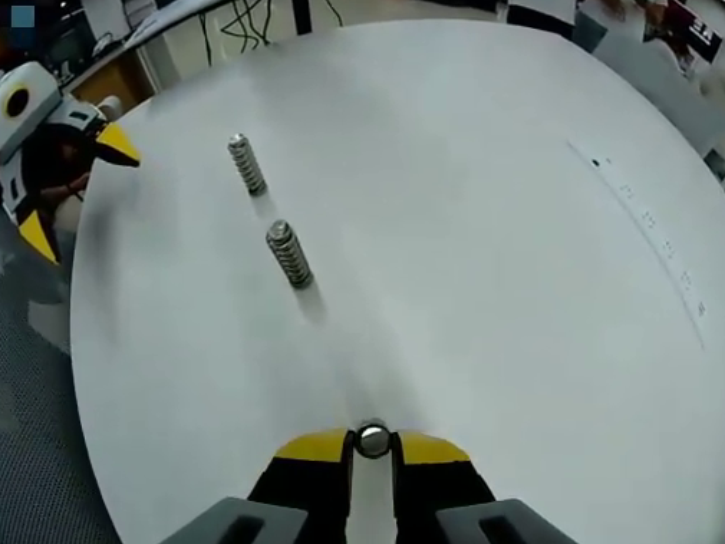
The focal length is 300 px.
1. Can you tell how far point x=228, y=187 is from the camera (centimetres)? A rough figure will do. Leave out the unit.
25
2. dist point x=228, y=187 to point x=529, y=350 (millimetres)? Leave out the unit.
271
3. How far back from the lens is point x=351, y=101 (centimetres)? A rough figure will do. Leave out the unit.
30
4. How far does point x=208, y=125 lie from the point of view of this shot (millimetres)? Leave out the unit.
300
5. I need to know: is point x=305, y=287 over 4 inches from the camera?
yes
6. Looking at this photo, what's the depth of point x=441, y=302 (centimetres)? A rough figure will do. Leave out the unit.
19
